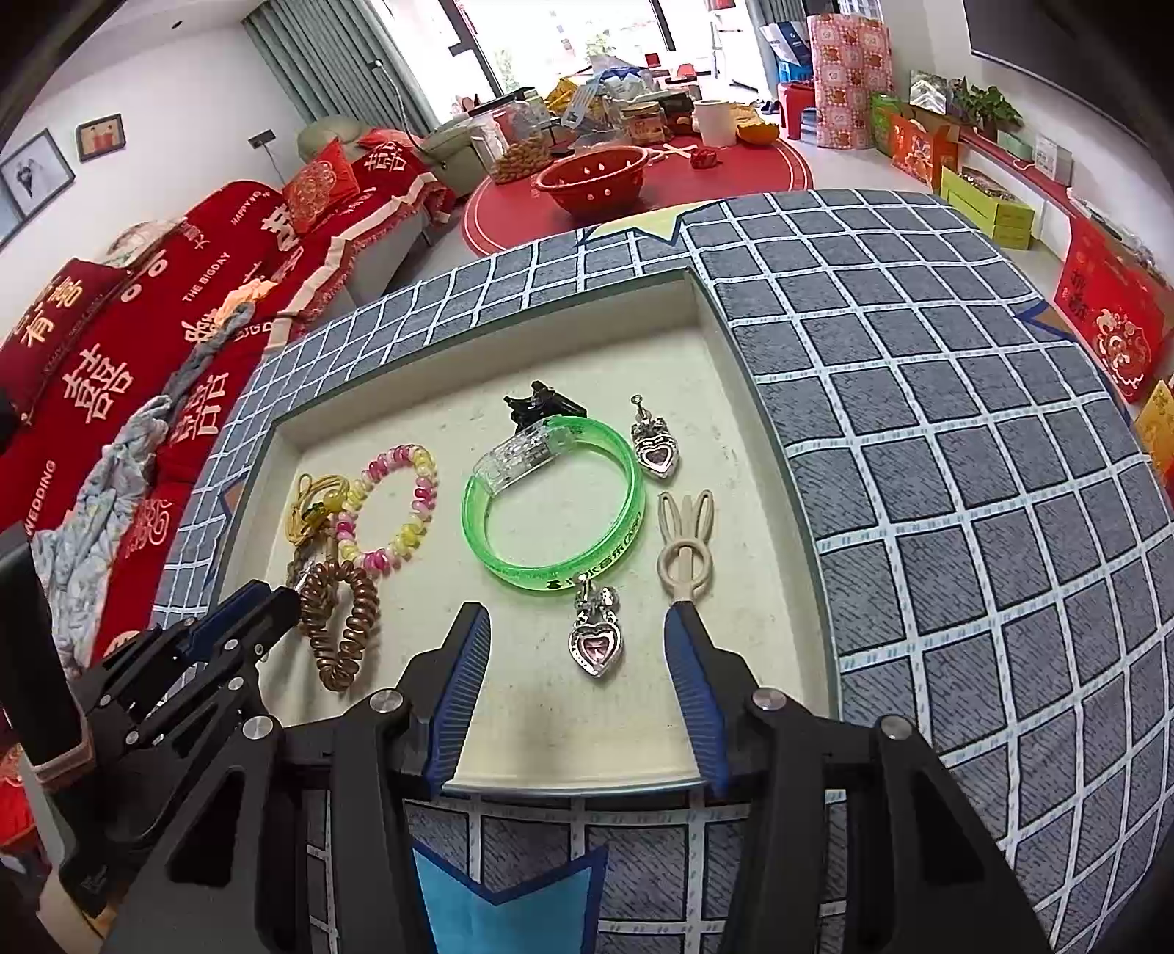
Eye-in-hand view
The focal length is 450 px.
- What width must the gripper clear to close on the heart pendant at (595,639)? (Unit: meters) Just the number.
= 0.016
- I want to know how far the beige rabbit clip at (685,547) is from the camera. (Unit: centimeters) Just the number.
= 15.8
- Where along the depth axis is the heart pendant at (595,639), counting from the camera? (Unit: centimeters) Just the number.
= 15.0
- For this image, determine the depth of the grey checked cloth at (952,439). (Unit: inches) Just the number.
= 5.6
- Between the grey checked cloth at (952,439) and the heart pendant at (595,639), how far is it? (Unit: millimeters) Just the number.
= 172
